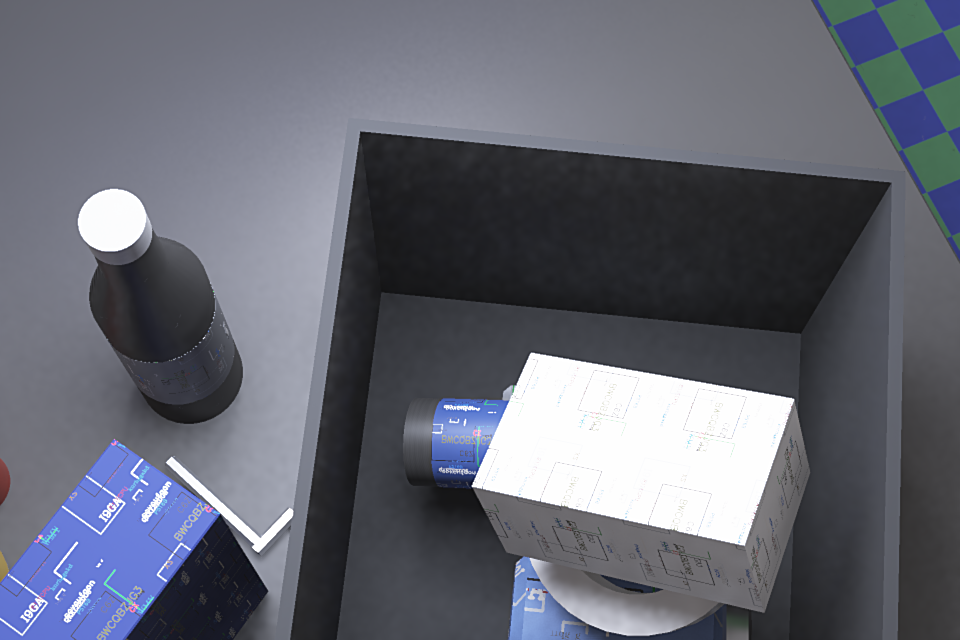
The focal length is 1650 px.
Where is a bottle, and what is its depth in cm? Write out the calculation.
Position in the image: (159, 312)
Endpoints: (105, 335), (206, 275)
Span in the image = sqrt((206 - 105)**2 + (335 - 275)**2) = 117 px
Actual span ~ 5.8 cm
Depth = focal length * actual span / span in the image = 1650 * 5.8 / 117 = 81.8 cm
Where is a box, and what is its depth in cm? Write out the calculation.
Position in the image: (646, 479)
Endpoints: (493, 439), (797, 510)
Span in the image = sqrt((797 - 493)**2 + (510 - 439)**2) = 312 px
Actual span ~ 14.0 cm
Depth = focal length * actual span / span in the image = 1650 * 14.0 / 312 = 74.0 cm
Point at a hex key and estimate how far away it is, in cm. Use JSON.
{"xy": [228, 512], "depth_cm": 92.6}
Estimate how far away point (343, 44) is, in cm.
103.2
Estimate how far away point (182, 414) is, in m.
0.932
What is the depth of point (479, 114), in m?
1.017
